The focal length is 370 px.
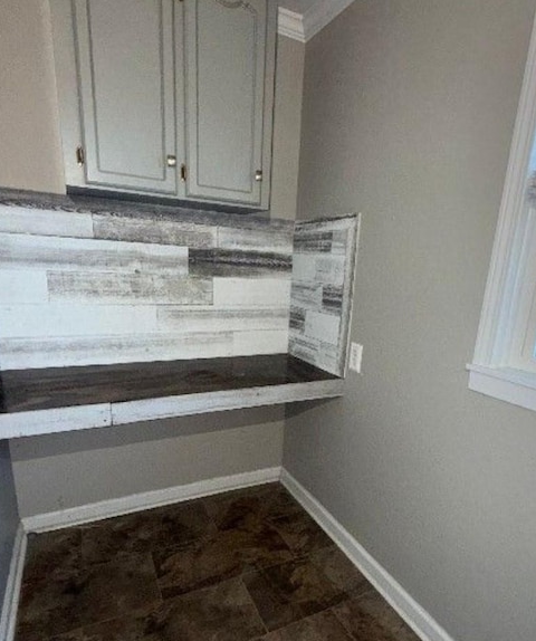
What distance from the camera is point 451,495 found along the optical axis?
1230mm

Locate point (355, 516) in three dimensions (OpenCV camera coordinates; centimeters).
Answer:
(42, 95, 169)

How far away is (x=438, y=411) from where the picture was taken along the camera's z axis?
1.28m

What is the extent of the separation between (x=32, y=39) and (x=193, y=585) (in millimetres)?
2304

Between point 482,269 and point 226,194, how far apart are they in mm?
1112

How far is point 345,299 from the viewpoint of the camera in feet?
5.66

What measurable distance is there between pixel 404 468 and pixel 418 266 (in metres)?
0.79

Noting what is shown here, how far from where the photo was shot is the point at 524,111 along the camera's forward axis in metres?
1.05

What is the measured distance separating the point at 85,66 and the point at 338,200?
1.10m

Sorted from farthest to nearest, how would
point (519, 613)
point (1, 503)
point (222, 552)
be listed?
point (222, 552) → point (1, 503) → point (519, 613)

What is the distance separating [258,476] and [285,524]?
406 mm

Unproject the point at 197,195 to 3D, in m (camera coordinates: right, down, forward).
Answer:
(-0.31, -0.53, 1.68)

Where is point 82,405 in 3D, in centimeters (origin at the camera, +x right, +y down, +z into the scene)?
(-65, 30, 129)

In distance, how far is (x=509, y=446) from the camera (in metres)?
1.06

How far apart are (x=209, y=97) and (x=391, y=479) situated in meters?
1.77

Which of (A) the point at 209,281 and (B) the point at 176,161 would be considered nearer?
(B) the point at 176,161

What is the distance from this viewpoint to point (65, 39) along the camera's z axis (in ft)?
4.66

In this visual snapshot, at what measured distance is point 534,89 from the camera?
40.7 inches

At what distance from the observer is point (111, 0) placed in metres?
1.45

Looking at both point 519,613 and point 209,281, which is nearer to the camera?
point 519,613

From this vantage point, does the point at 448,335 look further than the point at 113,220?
No

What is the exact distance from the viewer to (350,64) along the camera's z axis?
1725 mm

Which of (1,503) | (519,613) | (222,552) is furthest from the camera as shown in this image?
(222,552)
